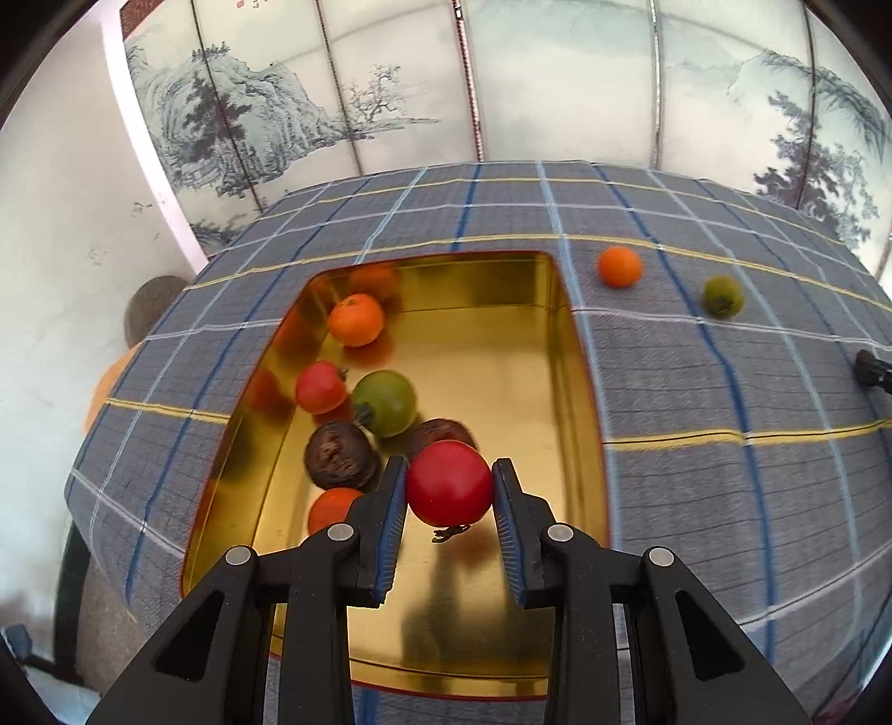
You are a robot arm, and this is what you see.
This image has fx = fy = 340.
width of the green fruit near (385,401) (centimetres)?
Around 3.3 centimeters, I'd say.
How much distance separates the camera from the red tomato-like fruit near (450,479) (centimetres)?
I'd estimate 10.2 centimeters.
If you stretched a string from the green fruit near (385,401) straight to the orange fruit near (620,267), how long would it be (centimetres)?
Best guess: 20.4 centimeters.
